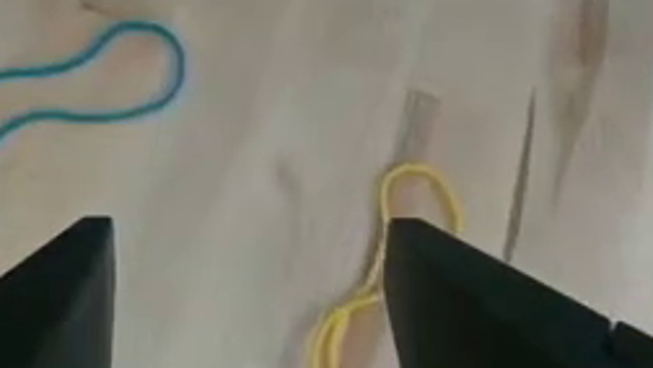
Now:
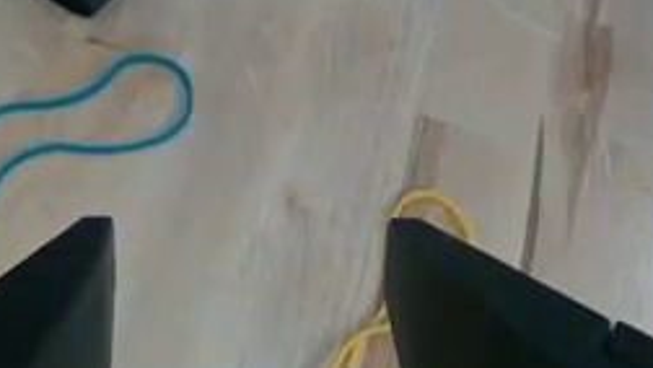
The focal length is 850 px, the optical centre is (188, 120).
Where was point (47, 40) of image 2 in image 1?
[40, 5]
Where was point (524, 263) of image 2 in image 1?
[510, 239]
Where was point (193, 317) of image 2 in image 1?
[181, 287]
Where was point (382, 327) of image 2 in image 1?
[366, 300]
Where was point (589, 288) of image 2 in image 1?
[574, 267]
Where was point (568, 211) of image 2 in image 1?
[556, 187]
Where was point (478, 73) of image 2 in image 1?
[472, 46]
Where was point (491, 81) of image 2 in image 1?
[485, 54]
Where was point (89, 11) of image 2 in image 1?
out of view
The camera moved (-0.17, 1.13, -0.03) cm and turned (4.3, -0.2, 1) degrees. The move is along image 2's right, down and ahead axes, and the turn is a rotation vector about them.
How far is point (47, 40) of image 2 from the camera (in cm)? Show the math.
Same point in image 1: (40, 5)
Lens distortion: small
Without the rotation = (40, 5) rotated by (-4.3, 0.2, -1) degrees = (43, 72)
Parallax in y = 72 - 40 = 32 px
Pixels from centre = 72 - 120 = -48 px
Depth = (focal length × move down - pixels from centre × move ahead) / parallax = (850 × 1.13 - (-48) × (-0.03)) / 32 = (960.5 - 1.44) / 32 = 959.06 / 32 = 30.0 cm
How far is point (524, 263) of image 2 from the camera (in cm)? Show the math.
Same point in image 1: (510, 239)
Lens distortion: small
Without the rotation = (510, 239) rotated by (-4.3, 0.2, -1) degrees = (520, 299)
Parallax in y = 299 - 263 = 36 px
Pixels from centre = 299 - 120 = 179 px
Depth = (focal length × move down - pixels from centre × move ahead) / parallax = (850 × 1.13 - 179 × (-0.03)) / 36 = (960.5 - (-5.37)) / 36 = 965.87 / 36 = 26.8 cm
